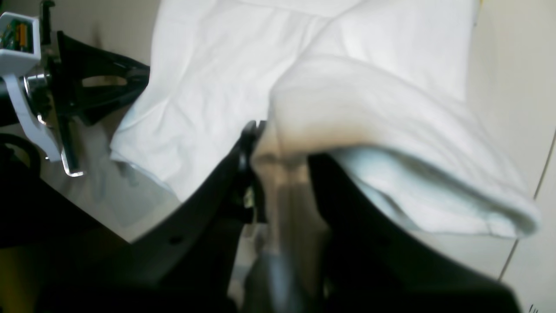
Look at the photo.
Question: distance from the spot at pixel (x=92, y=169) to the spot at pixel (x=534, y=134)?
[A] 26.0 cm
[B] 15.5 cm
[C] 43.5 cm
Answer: [C] 43.5 cm

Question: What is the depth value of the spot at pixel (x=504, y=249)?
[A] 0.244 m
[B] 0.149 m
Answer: [B] 0.149 m

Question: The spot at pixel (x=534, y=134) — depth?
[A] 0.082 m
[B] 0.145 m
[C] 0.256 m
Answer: [B] 0.145 m

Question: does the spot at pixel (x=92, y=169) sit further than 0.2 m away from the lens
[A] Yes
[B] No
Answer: [A] Yes

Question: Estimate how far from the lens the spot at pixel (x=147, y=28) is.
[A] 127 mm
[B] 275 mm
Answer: [B] 275 mm

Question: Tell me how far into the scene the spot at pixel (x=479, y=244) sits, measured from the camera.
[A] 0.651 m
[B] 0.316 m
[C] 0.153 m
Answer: [C] 0.153 m

